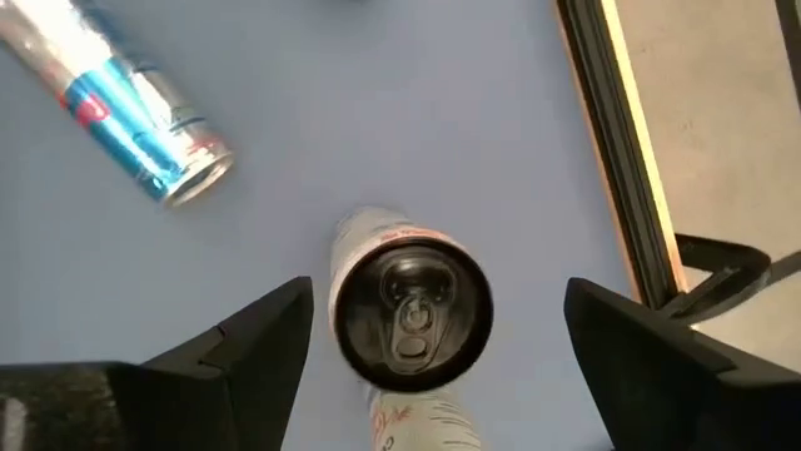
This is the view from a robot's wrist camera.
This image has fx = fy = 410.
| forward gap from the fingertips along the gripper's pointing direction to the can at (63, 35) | 117 mm |
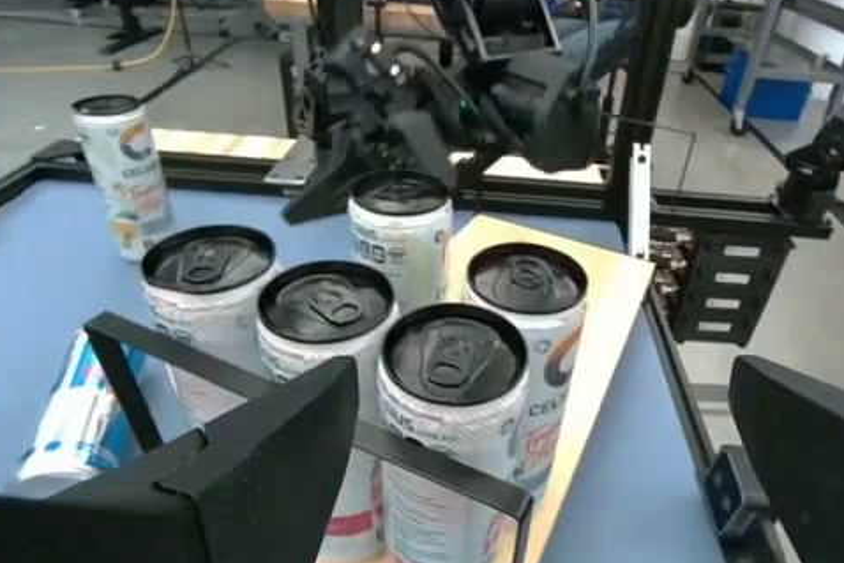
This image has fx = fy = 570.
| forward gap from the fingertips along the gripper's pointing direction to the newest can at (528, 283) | 141 mm |
